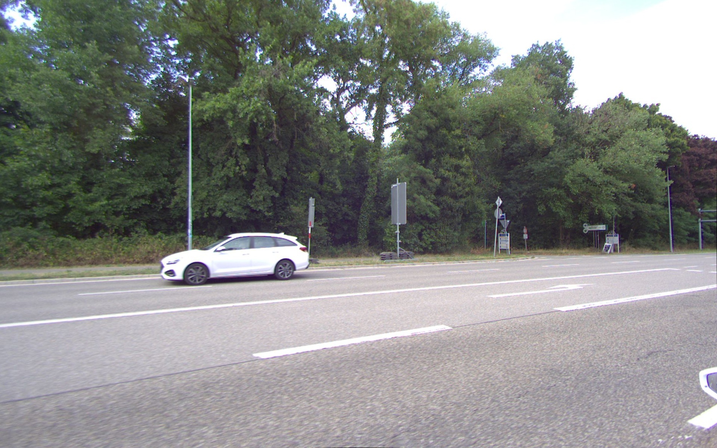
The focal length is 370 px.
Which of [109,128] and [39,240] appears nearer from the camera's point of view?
[39,240]

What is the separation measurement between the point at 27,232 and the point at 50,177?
2.92m

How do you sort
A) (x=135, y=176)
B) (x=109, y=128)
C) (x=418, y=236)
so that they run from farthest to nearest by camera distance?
1. (x=418, y=236)
2. (x=135, y=176)
3. (x=109, y=128)

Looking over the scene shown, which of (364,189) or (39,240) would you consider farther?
(364,189)

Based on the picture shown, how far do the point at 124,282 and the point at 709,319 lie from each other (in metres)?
13.8

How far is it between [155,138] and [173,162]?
476 cm

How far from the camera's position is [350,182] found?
87.4ft

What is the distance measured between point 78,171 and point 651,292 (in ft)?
76.4

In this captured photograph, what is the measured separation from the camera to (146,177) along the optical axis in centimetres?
2053

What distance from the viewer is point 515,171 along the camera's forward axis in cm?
3781

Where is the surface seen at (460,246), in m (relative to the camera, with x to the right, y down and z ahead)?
(7.67, 1.50, 28.41)

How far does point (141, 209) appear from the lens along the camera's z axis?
1988 cm

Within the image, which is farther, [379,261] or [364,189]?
[364,189]

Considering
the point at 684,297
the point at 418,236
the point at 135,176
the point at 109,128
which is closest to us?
the point at 684,297

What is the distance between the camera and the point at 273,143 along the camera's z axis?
21.6 meters

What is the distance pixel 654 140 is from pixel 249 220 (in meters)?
35.4

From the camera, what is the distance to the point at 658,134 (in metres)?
33.6

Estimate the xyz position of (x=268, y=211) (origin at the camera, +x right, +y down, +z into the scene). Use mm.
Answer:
(-4998, -759, 19764)

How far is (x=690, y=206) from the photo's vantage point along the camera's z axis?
1623 inches

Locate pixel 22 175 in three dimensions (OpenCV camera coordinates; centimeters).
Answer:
(-1525, -221, 1655)

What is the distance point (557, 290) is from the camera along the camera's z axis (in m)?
9.53

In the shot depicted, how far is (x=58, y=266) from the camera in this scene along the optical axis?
1453 cm

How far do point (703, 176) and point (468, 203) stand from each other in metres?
38.1
